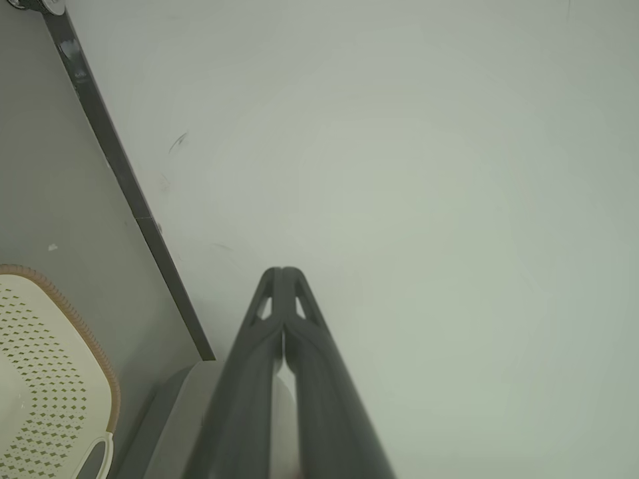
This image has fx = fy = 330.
depth reading for the spot at 287,153: 63.4 centimeters
the spot at 564,179 depth: 64.2 centimeters
the spot at 285,77-the spot at 506,454 closer to camera: the spot at 285,77
estimated depth of the spot at 225,265: 79.3 centimeters
estimated 3D distance, the spot at 564,179 to the spot at 287,153: 53.0 centimeters
